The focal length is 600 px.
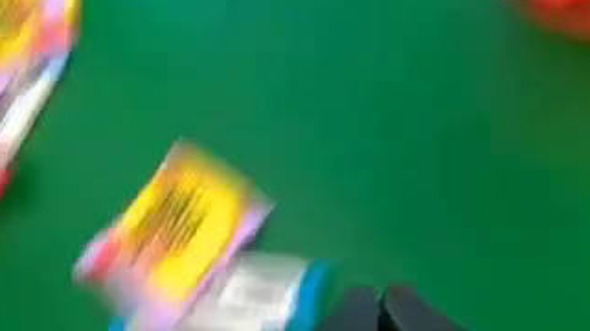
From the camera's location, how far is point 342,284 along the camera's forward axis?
0.936 ft

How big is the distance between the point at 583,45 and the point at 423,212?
118 millimetres

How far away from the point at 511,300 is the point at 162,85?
0.771 feet

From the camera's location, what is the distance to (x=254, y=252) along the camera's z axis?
12.05 inches

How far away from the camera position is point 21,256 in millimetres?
351

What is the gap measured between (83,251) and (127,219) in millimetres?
32

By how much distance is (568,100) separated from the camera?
287 mm

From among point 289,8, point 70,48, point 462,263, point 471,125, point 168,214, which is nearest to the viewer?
point 462,263

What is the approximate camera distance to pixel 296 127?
32.9 cm

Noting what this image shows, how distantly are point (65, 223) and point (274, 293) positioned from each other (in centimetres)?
14.1

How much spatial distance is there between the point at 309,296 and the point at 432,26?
161mm

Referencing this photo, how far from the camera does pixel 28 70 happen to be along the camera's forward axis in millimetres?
402

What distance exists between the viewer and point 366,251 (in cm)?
28.9

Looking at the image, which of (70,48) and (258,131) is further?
(70,48)

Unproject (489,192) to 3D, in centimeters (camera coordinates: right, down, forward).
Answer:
(9.4, 1.3, 28.1)

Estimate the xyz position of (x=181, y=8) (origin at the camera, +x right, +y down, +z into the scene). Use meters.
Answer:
(-0.072, -0.099, 0.390)

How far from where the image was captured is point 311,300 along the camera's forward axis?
0.283 meters

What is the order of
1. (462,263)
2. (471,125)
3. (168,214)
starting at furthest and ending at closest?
1. (168,214)
2. (471,125)
3. (462,263)

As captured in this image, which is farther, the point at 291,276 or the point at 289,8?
the point at 289,8

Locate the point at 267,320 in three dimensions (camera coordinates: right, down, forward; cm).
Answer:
(-1.3, 7.4, 28.1)

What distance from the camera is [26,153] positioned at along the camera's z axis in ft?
1.251

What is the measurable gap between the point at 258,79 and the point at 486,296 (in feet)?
0.575

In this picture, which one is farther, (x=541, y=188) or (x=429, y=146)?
(x=429, y=146)
